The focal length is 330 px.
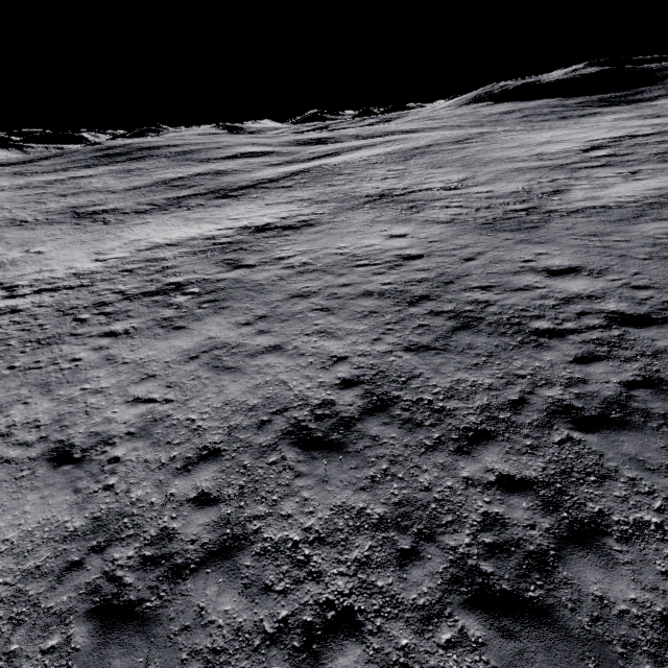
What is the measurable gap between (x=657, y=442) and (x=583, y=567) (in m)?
3.10

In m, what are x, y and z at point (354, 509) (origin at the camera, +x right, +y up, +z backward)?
(0.37, -3.22, -6.11)

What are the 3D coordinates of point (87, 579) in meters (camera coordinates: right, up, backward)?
(-4.19, -4.17, -5.67)

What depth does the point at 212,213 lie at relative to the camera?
29984 millimetres

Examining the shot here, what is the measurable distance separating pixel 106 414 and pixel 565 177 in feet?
85.3

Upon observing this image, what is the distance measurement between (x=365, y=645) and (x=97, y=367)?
35.3ft

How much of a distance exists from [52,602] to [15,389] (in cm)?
778

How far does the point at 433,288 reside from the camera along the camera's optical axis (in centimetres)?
1211

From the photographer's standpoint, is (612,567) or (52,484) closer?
(612,567)

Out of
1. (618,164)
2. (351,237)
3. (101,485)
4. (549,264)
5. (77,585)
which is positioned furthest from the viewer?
(618,164)

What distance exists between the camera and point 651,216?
536 inches

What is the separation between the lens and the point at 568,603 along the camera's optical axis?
4.69m

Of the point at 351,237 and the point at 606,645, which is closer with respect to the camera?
the point at 606,645

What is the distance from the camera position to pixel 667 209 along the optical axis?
1390 centimetres

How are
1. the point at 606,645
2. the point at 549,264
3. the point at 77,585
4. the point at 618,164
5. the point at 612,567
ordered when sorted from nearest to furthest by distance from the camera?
the point at 606,645 → the point at 612,567 → the point at 77,585 → the point at 549,264 → the point at 618,164

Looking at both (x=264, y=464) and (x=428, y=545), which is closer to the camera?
(x=428, y=545)

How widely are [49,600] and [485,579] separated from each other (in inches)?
276

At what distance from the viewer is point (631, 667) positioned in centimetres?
415

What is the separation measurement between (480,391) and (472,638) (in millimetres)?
4618

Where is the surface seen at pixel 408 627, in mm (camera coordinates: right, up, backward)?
(1055, -4154, -4723)

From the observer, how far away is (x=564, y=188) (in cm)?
1864

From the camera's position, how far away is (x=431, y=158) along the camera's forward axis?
3406cm

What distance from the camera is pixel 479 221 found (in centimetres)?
1667
